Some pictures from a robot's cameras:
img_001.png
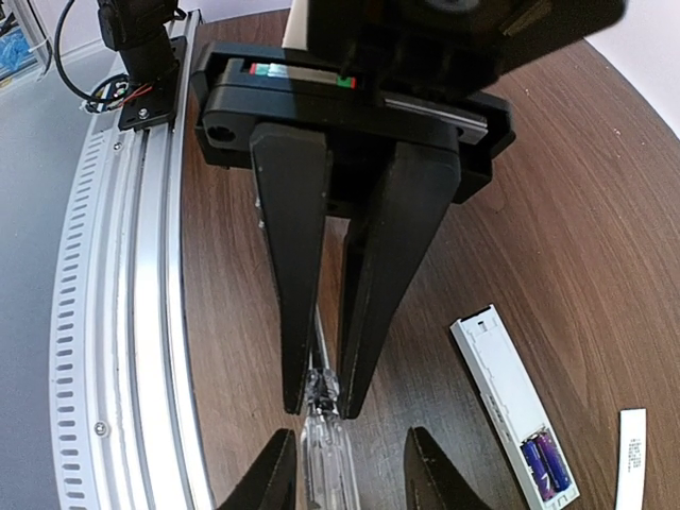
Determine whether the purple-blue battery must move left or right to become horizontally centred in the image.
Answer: left
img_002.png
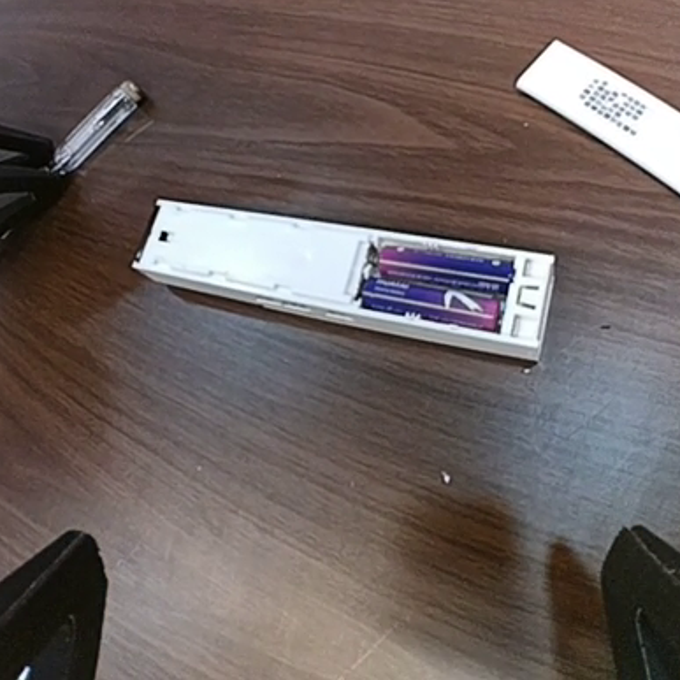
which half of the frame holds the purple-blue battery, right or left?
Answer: right
